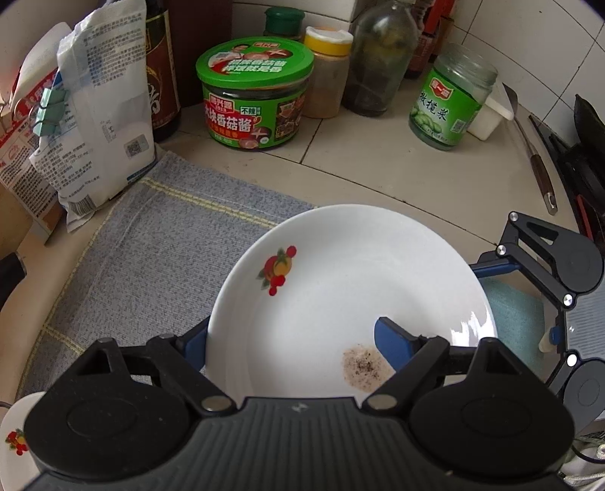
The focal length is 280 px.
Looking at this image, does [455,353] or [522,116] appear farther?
[522,116]

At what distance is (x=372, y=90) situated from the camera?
10.91 inches

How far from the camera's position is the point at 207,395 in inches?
2.48

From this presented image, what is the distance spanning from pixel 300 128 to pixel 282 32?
10.9cm

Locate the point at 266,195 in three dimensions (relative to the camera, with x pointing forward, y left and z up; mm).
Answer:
(223, 27, 47)

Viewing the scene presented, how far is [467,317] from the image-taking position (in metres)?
0.15

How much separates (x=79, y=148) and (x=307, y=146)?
20.4 cm

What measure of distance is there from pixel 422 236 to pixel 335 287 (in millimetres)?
65

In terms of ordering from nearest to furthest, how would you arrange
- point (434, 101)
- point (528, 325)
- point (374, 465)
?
point (374, 465) → point (528, 325) → point (434, 101)

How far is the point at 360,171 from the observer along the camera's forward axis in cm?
25.5

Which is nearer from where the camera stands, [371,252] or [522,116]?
[371,252]

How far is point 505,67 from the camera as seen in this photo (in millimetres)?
459

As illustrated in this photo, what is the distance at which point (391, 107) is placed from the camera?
32.6 cm

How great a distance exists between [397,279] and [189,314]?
0.454ft

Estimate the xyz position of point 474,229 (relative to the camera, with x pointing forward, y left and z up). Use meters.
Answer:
(0.246, -0.177, 0.024)

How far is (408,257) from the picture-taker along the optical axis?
174 mm

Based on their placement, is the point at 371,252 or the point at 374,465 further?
the point at 371,252

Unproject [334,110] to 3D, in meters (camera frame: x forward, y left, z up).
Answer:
(0.282, -0.038, 0.158)

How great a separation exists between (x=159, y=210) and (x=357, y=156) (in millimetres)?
190

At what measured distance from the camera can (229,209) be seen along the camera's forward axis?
21.2 centimetres

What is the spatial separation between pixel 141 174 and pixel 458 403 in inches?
9.92

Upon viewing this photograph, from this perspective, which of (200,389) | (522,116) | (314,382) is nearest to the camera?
(200,389)

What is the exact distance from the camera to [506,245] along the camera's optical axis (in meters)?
0.16
